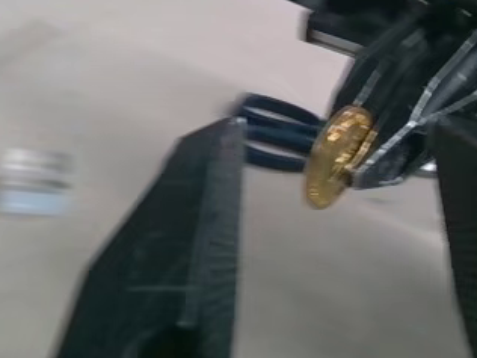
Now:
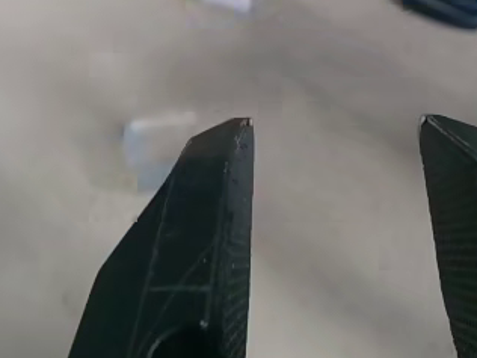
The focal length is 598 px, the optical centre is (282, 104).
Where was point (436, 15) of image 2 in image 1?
[276, 164]
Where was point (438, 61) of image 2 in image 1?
[286, 220]
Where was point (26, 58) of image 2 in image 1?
out of view
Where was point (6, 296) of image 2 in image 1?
out of view
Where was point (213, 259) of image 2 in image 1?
on the gripper
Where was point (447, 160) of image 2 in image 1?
on the gripper
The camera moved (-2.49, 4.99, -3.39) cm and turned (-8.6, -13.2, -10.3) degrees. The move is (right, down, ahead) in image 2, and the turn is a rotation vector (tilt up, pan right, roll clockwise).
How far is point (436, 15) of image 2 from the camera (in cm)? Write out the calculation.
Same point in image 1: (276, 164)
Lens distortion: small
Corrected for the turn = (276, 164) rotated by (8.6, 13.2, 10.3) degrees = (412, 85)
Parallax in y = 85 − 15 = 70 px
Pixels from centre = 85 − 104 = -19 px
Depth = (focal length × move down − pixels from centre × move ahead) / parallax = (598 × 4.99 − (-19) × (-3.39)) / 70 = (2984.02 − 64.41) / 70 = 2919.61 / 70 = 41.7 cm
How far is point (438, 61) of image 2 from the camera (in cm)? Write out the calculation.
Same point in image 1: (286, 220)
Lens distortion: small
Corrected for the turn = (286, 220) rotated by (8.6, 13.2, 10.3) degrees = (411, 142)
Parallax in y = 142 − 61 = 81 px
Pixels from centre = 142 − 104 = 38 px
Depth = (focal length × move down − pixels from centre × move ahead) / parallax = (598 × 4.99 − 38 × (-3.39)) / 81 = (2984.02 − (-128.82)) / 81 = 3112.84 / 81 = 38.4 cm
